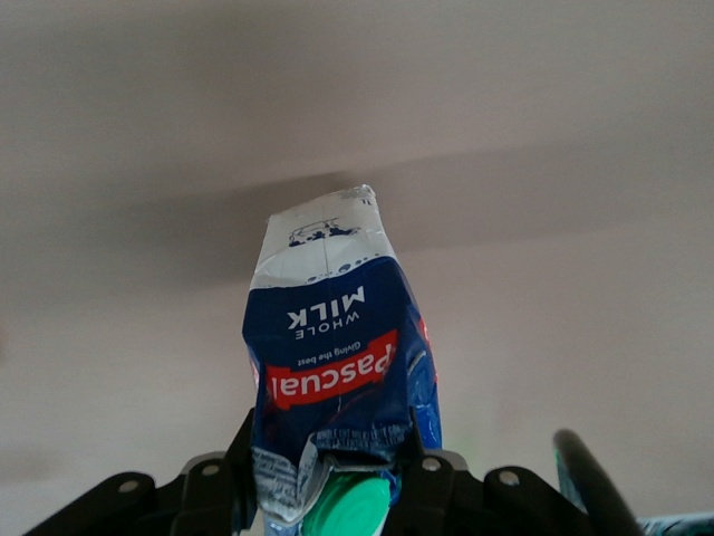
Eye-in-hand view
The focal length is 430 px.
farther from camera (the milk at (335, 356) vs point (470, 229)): point (470, 229)
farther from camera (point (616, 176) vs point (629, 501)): point (629, 501)
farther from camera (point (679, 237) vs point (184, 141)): point (679, 237)
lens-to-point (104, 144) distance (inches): 12
